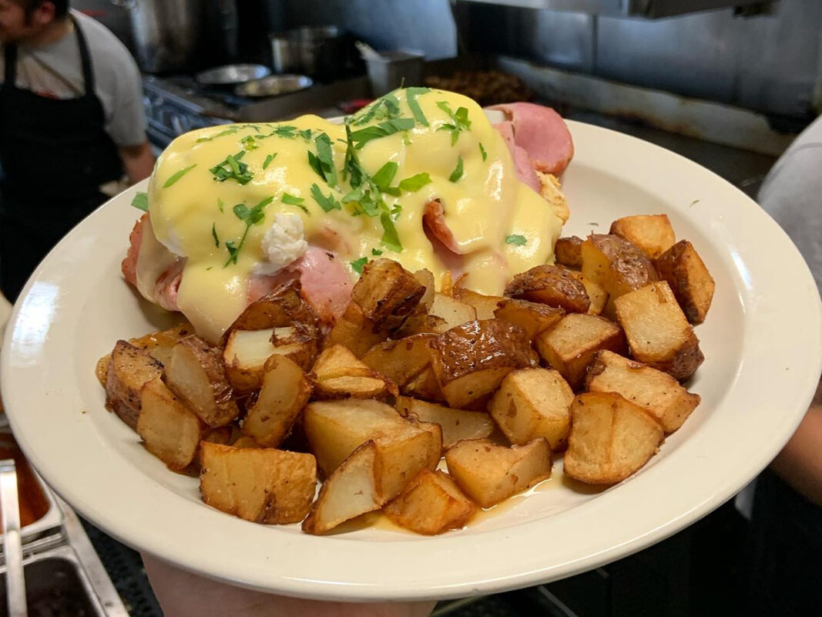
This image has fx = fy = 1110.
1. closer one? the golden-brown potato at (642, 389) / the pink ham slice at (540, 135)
The golden-brown potato
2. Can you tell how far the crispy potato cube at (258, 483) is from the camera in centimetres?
32.5 cm
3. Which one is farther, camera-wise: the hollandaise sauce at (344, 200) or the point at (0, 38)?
The point at (0, 38)
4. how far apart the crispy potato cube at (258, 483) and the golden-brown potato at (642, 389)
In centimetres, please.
12.2 cm
